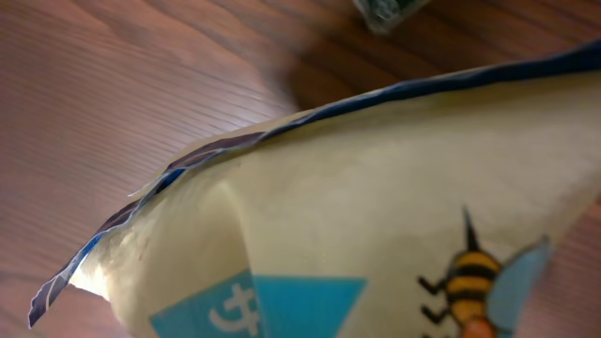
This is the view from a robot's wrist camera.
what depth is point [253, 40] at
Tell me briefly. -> 149 millimetres, roughly.
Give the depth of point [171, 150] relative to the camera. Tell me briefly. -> Looks like 174 millimetres.
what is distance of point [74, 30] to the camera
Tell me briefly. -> It's about 158 millimetres away.
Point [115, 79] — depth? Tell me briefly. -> 164 millimetres, roughly.
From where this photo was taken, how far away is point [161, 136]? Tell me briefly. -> Looks like 171 millimetres.
